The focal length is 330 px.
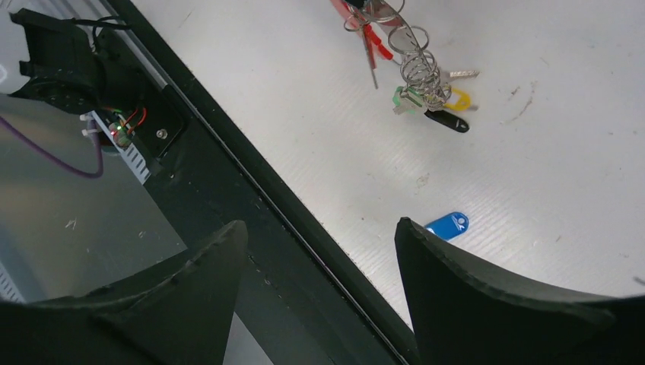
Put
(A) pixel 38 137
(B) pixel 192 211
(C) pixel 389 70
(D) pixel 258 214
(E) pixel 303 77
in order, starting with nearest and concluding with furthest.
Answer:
1. (C) pixel 389 70
2. (E) pixel 303 77
3. (D) pixel 258 214
4. (B) pixel 192 211
5. (A) pixel 38 137

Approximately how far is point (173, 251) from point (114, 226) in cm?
11.2

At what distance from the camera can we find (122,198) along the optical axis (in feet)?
1.55

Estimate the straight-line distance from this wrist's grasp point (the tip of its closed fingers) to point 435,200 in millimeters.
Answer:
219

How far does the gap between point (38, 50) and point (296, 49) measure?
0.26 metres

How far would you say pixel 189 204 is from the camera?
432 mm

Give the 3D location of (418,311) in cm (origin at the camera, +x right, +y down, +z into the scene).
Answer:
(3.3, 4.4, 11.3)

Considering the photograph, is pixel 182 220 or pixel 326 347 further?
pixel 182 220

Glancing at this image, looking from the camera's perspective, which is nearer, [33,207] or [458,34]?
[458,34]

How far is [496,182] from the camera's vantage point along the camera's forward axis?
316mm

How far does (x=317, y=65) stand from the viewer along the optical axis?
1.210 ft

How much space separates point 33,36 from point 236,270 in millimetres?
375

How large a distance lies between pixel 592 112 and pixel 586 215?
0.304ft

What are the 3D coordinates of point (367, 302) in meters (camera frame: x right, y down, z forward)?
(0.050, 0.131, 0.366)

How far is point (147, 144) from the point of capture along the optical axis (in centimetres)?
44.5

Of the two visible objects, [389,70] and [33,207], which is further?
[33,207]

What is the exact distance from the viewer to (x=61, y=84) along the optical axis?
0.34m

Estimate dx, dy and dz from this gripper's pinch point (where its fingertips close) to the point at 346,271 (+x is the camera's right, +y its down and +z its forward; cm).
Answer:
(2.8, 7.9, 22.2)

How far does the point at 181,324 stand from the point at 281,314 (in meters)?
0.34

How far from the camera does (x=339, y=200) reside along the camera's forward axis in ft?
1.21

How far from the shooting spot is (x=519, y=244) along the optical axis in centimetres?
31.2

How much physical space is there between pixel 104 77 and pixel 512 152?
0.45 meters

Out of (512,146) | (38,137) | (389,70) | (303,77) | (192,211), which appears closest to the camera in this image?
(512,146)

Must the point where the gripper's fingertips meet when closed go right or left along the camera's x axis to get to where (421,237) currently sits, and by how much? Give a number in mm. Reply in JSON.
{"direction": "right", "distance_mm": 35}

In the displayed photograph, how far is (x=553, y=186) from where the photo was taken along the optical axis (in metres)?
0.30

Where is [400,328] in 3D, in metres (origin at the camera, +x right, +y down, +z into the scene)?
(0.084, 0.156, 0.355)

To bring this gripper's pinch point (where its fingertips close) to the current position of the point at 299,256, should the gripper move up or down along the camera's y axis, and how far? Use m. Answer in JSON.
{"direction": "down", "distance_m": 0.067}
